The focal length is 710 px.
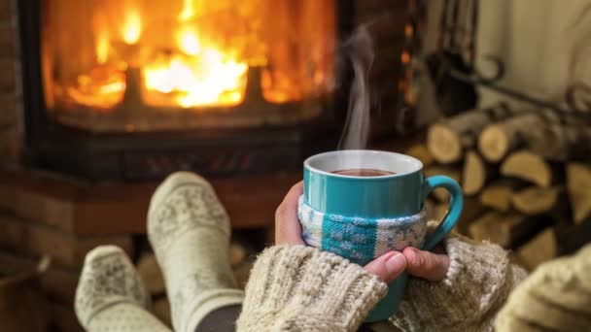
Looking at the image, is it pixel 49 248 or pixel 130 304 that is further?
pixel 49 248

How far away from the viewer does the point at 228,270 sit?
115 centimetres

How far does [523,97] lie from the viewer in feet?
4.96

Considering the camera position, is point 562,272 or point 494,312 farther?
point 494,312

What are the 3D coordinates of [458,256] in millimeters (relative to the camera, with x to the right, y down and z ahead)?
(160, 90, 702)

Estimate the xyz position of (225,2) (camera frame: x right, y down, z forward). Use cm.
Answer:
(-15, -36, 156)

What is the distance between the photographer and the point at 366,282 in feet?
2.08

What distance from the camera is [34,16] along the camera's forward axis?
5.16 feet

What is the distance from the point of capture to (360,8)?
5.41 ft

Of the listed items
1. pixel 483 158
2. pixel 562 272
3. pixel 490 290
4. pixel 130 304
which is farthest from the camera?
pixel 483 158

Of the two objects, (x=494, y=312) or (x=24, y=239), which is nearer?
(x=494, y=312)

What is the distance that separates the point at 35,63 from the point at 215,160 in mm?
464

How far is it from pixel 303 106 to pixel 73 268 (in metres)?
0.63

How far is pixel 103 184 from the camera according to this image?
1.59m

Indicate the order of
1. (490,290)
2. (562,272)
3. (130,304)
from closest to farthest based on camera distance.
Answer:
1. (562,272)
2. (490,290)
3. (130,304)

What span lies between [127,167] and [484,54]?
0.90 metres

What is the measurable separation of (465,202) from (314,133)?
1.21ft

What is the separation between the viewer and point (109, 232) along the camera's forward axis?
1499mm

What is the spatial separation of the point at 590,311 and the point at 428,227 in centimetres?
31

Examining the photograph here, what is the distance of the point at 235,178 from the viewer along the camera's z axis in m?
1.63

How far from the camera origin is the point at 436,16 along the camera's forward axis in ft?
6.13

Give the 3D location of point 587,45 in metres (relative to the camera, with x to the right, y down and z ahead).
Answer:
(0.63, -0.26, 1.54)

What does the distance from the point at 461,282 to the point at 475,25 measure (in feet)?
3.48
